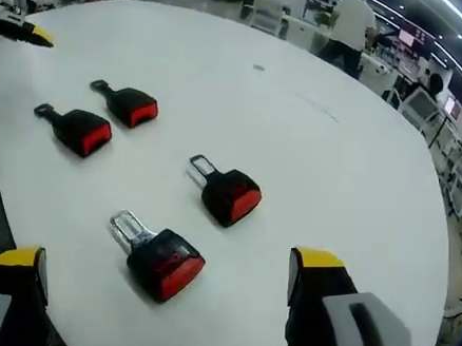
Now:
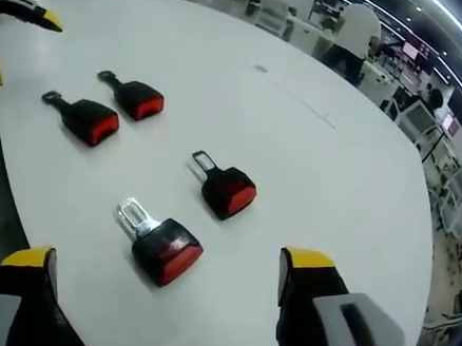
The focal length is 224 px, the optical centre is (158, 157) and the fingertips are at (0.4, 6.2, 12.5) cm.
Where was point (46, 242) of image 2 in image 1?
[36, 243]
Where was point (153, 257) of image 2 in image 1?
[150, 272]
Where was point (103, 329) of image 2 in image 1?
out of view
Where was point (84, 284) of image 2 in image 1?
[80, 301]
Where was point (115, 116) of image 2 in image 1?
[107, 125]
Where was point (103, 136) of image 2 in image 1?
[96, 146]
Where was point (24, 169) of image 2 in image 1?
[17, 183]
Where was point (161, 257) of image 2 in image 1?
[158, 271]
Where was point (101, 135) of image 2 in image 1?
[93, 145]
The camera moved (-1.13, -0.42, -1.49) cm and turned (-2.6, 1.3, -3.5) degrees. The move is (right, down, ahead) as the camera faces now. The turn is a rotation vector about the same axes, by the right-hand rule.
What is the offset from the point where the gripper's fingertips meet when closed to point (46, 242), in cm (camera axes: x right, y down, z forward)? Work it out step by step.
Match in image 1: (36, 243)
Lens distortion: too large to triangulate
Depth by eye ≈ 19.0 cm
Right of the camera ≈ -11.0 cm
Down from the camera ≈ 8.3 cm
From the fingertips = (right, down, depth) - fingertips = (-11.0, 8.3, 19.0) - (0.4, 6.2, 12.5) = (-11.4, 2.1, 6.5) cm
Between the fingers? no
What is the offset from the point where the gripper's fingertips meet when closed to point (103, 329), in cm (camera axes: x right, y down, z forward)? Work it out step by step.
Match in image 1: out of view, so can't triangulate
Depth by eye ≈ 14.5 cm
Right of the camera ≈ -4.7 cm
Down from the camera ≈ 14.7 cm
From the fingertips = (right, down, depth) - fingertips = (-4.7, 14.7, 14.5) - (0.4, 6.2, 12.5) = (-5.1, 8.5, 2.0) cm
Between the fingers? no
